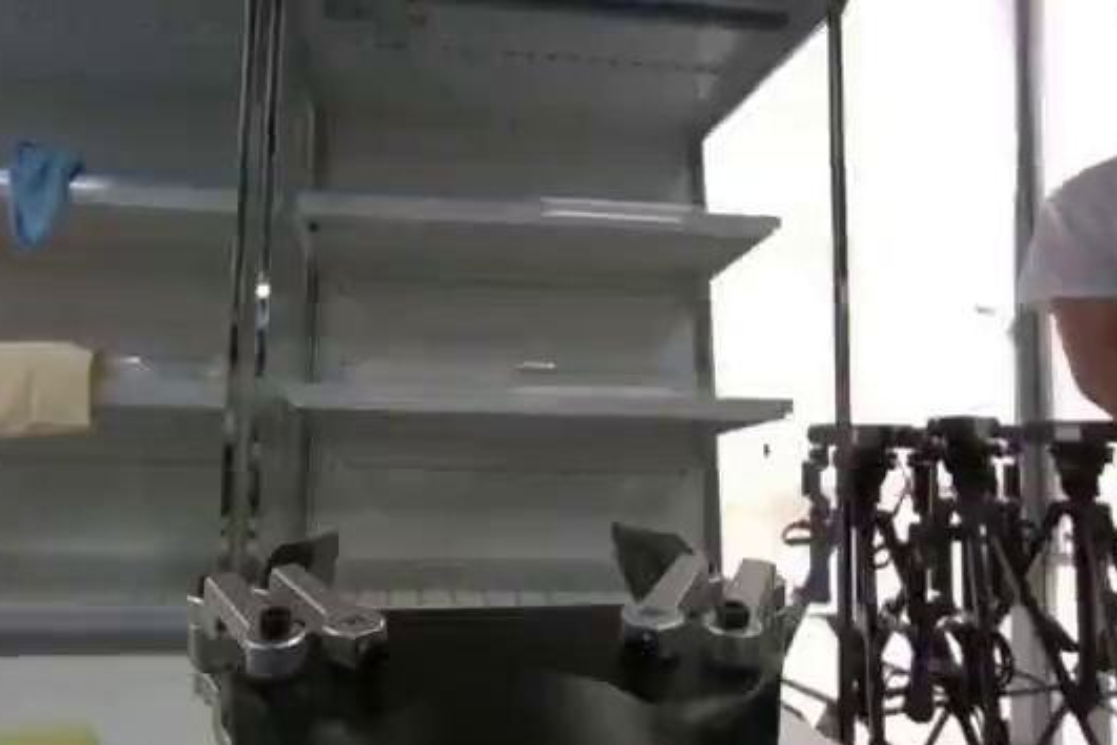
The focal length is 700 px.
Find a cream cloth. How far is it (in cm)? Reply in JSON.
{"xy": [26, 388], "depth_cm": 111.6}
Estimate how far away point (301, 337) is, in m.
1.391
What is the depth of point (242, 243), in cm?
105.8
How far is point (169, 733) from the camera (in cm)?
50.8
